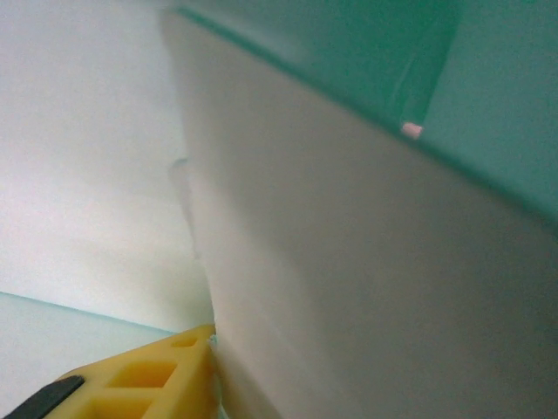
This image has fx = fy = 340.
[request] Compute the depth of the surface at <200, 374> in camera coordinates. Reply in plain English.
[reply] The surface at <200, 374> is at a depth of 7.1 cm.
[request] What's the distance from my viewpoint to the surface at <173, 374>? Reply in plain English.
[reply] The camera sees the surface at <173, 374> at a depth of 6.7 cm.
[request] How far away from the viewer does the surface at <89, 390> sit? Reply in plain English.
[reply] The range from the camera to the surface at <89, 390> is 6.0 cm.
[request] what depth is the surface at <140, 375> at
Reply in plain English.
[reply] The scene depth at the surface at <140, 375> is 7.2 cm.
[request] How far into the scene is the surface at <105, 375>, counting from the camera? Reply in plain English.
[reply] From where the picture was taken, the surface at <105, 375> is about 6.6 cm away.
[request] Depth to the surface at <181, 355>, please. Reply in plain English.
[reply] The distance between the lens and the surface at <181, 355> is 7.3 cm.
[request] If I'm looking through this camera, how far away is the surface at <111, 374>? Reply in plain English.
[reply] The distance from the camera to the surface at <111, 374> is 6.6 cm.
